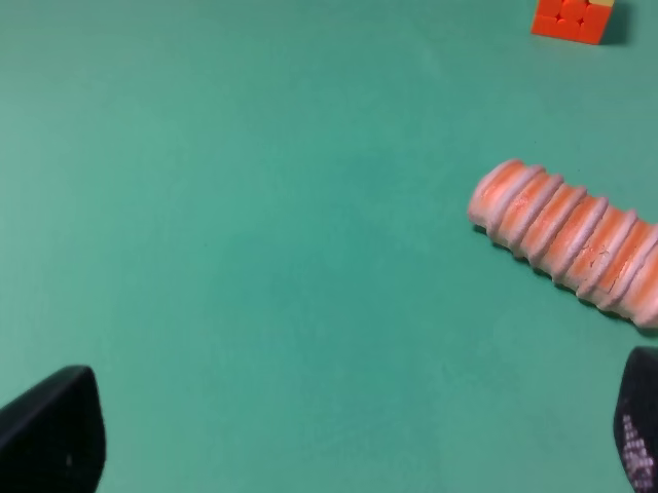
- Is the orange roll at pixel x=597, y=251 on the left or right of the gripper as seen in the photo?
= right
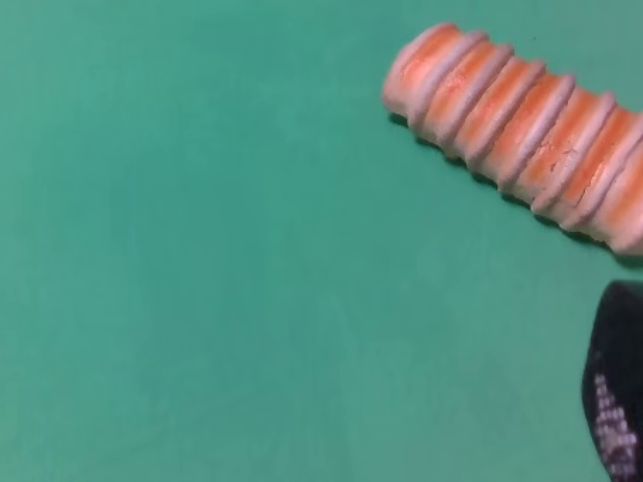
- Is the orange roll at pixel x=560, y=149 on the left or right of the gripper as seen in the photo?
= right
